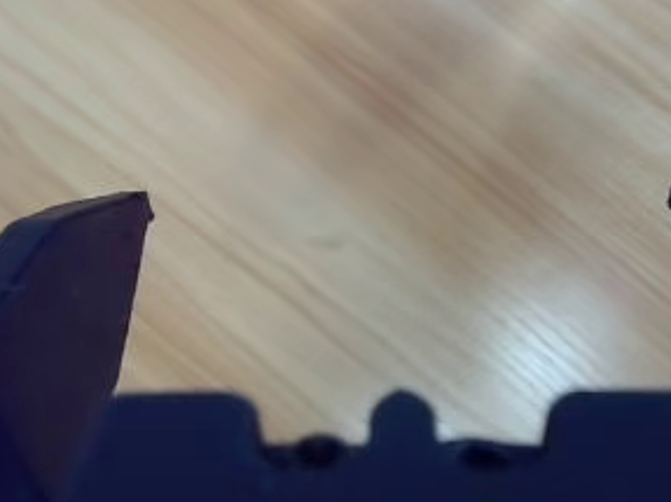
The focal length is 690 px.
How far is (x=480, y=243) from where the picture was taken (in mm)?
266

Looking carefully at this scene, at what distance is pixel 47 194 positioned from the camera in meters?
0.297

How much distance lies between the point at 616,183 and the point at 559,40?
0.193 ft

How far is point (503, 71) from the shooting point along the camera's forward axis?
0.858 feet

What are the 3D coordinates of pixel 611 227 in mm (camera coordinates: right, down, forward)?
(105, -9, 256)

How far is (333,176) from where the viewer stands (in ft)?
0.903

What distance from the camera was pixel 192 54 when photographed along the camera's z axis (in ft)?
0.930

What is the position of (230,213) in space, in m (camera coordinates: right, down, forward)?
(-0.042, -0.015, 0.283)

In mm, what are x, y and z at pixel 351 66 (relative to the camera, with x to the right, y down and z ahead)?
(7, -73, 272)

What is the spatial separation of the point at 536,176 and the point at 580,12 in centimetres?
6.5

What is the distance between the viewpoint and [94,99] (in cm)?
29.2

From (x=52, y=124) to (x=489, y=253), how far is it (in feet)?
0.609

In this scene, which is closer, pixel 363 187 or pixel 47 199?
pixel 363 187

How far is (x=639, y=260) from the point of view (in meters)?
0.255

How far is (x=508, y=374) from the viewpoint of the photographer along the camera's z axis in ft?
0.870

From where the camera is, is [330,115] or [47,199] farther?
[47,199]

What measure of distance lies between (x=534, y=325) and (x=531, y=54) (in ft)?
0.343

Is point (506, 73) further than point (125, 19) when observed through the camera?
No

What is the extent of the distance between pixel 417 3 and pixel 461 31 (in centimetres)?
2.1

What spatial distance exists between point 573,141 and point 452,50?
5.9 cm

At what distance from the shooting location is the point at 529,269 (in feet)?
0.861
